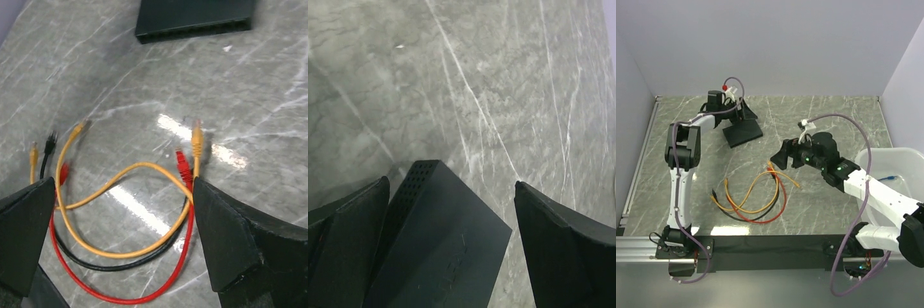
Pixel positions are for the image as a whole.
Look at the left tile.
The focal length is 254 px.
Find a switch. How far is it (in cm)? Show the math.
Location: (194, 15)
Opposite edges: (136, 22), (252, 22)
Size in pixels = 252 − 136 = 116 px
True size ≈ 15.9 cm
Depth = focal length × true size / size in pixels = 254 × 15.9 / 116 = 34.8 cm
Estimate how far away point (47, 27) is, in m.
0.523
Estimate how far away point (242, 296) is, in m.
0.082
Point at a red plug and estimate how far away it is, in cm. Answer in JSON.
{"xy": [183, 168], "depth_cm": 28.9}
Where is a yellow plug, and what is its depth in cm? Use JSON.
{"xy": [197, 138], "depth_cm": 28.8}
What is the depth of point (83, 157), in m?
0.402
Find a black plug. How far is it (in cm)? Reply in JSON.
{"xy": [51, 142], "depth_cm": 43.1}
